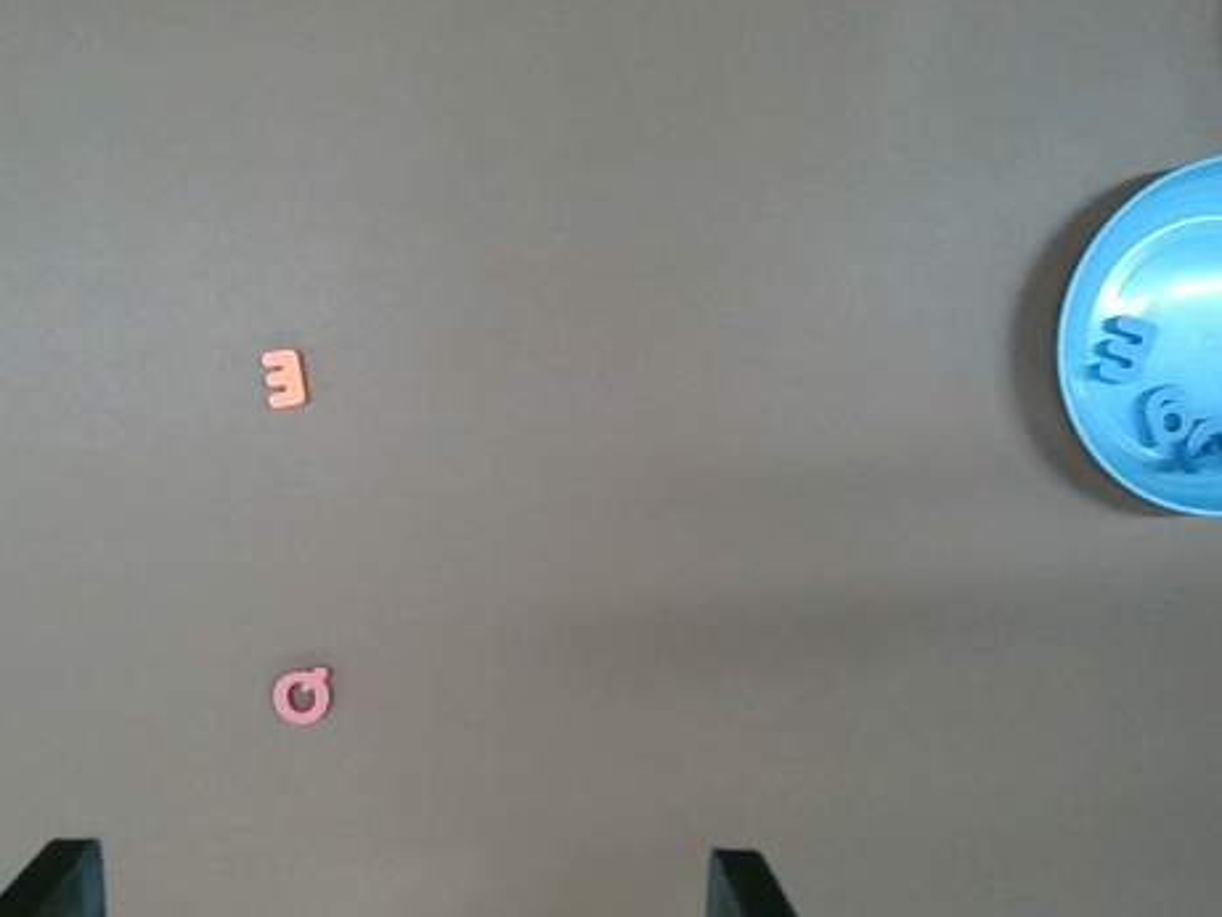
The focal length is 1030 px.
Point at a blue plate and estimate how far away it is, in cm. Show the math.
Location: (1186, 324)
Opposite edges: (1184, 168), (1184, 510)
Size in pixels = 510 - 168 = 342 px
Actual size ≈ 18.9 cm
Distance from the camera = focal length * actual size / size in pixels = 1030 * 18.9 / 342 = 56.9 cm
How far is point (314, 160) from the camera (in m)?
0.581
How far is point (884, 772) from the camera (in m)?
0.621
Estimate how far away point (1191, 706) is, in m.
0.614
